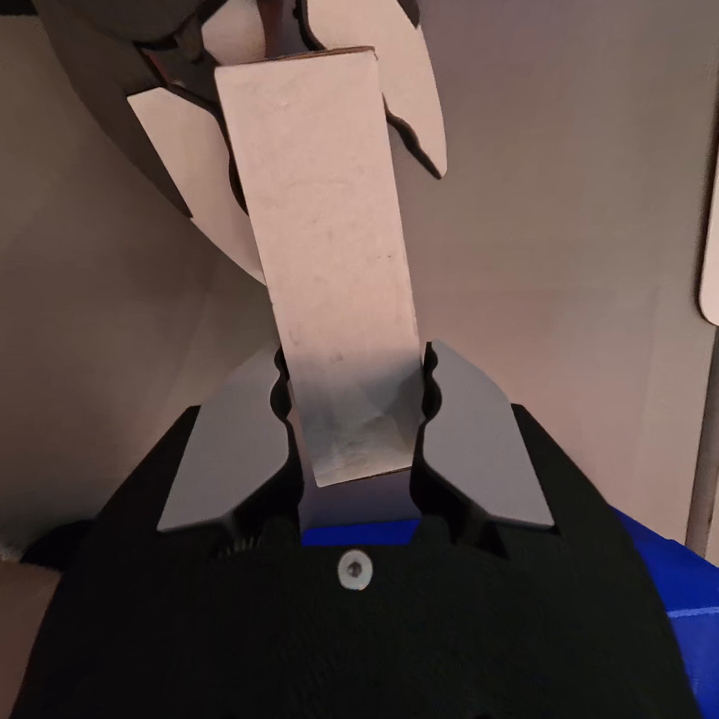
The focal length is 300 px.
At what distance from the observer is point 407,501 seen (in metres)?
0.252

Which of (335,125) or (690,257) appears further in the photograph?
(690,257)

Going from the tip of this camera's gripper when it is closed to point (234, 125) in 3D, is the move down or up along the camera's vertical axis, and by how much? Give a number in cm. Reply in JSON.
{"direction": "up", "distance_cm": 6.9}

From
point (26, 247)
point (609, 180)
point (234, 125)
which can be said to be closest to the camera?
point (234, 125)

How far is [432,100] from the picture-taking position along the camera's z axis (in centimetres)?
12.6

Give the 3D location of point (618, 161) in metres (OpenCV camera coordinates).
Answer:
(0.183, -0.140, 0.213)

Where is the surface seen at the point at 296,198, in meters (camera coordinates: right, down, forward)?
(-0.021, -0.055, 0.103)

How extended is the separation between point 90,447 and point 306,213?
0.791 feet

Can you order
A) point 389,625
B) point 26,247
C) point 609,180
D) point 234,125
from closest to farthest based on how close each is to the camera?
point 389,625 → point 234,125 → point 26,247 → point 609,180

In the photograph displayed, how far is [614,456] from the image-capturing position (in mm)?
261

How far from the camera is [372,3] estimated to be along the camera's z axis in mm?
104

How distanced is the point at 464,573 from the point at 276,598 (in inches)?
1.20

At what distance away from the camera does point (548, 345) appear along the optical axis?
9.28 inches

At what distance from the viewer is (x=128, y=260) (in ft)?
0.652

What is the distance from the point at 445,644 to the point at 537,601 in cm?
1.6

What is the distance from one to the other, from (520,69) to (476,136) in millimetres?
48

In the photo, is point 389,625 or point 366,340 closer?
point 389,625

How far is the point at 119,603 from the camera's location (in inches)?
1.95

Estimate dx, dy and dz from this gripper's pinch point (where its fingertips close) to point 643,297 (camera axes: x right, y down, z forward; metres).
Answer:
(0.222, -0.042, 0.089)

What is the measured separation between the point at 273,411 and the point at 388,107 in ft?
0.419

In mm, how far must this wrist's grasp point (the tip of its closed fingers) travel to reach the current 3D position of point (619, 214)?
229

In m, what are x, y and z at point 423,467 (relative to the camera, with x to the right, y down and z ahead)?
(0.015, 0.026, 0.072)

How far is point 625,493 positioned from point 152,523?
1.175 ft

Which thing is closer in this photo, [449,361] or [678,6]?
[449,361]

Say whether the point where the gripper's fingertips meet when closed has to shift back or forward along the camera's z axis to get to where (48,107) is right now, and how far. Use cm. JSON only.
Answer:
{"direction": "forward", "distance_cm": 3.4}

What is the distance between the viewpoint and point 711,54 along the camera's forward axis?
20.5 centimetres

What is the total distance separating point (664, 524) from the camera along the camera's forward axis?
0.916ft
